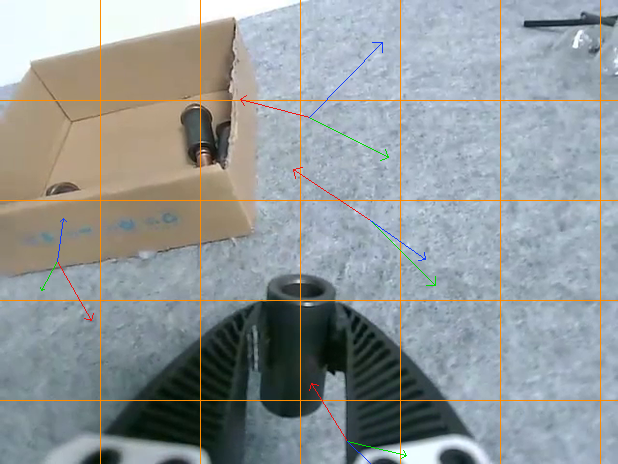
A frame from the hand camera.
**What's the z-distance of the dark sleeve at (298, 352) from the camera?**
0.122 metres.

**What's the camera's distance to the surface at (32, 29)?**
0.375 metres.

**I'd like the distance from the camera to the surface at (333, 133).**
0.281 metres.

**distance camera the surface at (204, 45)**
0.305 metres.

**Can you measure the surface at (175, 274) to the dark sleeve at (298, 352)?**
0.132 metres.

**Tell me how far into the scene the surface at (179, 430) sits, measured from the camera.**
0.078 metres.

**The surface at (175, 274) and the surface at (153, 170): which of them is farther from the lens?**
The surface at (153, 170).

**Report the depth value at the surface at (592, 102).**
0.260 metres.

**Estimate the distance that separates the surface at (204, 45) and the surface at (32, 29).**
0.188 metres.

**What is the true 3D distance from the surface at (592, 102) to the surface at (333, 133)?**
0.156 metres.

